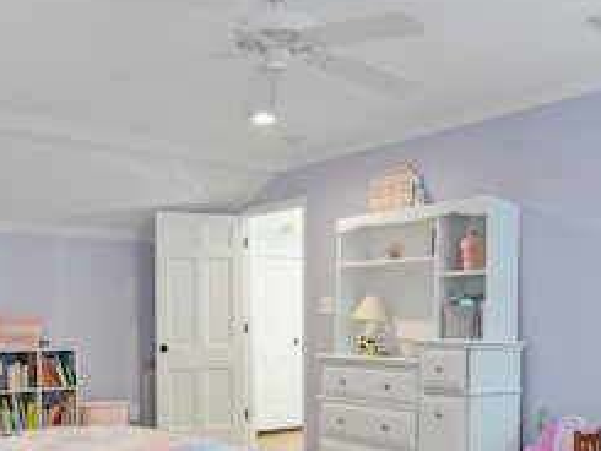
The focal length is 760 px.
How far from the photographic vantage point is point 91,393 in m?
6.19

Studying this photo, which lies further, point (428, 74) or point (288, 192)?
point (288, 192)

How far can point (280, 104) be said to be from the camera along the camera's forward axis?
4.46 metres

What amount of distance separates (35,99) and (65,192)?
1.38m

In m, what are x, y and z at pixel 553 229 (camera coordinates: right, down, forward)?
(1.38, 0.03, 4.23)

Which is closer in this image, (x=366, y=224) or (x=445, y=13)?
(x=445, y=13)

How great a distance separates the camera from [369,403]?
457cm

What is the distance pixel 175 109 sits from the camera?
14.8 ft

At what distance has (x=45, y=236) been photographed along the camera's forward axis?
6.03m

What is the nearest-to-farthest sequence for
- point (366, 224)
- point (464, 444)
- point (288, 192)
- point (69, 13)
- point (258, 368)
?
point (69, 13), point (464, 444), point (366, 224), point (288, 192), point (258, 368)

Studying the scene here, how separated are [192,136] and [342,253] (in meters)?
1.26

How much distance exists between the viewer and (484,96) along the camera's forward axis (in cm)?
440

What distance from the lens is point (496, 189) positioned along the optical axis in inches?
178

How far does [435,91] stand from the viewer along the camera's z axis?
4.30 metres

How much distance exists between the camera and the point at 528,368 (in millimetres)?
4256

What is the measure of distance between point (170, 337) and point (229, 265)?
2.53 ft

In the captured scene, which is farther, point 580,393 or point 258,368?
point 258,368

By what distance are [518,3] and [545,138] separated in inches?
51.8

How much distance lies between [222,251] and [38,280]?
57.9 inches

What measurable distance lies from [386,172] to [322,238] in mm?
805

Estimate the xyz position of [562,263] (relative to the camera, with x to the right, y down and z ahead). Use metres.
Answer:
(1.42, 0.22, 4.17)

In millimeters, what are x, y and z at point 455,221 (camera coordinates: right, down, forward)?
(921, -8, 4603)

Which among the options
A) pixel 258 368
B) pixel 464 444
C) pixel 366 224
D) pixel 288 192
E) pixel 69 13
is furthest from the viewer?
pixel 258 368
